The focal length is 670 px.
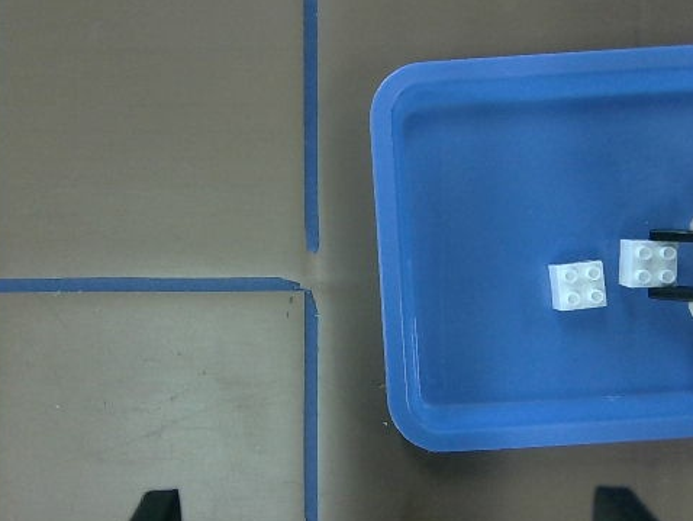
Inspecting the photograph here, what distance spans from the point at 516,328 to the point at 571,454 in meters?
0.100

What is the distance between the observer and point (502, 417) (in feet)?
1.566

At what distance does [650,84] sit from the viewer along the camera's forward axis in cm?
48.1

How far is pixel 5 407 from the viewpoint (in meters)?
0.491

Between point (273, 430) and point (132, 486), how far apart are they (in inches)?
4.37

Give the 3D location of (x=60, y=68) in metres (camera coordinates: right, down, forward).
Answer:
(-0.209, -0.140, 0.487)

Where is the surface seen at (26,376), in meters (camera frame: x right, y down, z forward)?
(-0.234, 0.085, 0.490)

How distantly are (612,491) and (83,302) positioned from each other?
427 mm

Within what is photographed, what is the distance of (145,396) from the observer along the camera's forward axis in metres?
0.491

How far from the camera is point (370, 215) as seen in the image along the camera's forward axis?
489 mm

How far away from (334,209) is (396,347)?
4.31 inches

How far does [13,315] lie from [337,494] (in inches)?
10.63

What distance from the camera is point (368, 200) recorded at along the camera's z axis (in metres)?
0.489

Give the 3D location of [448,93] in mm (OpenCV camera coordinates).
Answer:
(72, -118, 475)

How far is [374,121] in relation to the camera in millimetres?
457

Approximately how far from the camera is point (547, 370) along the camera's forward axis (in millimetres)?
490

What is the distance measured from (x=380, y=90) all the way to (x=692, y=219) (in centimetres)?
24.5

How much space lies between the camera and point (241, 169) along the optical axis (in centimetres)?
48.8
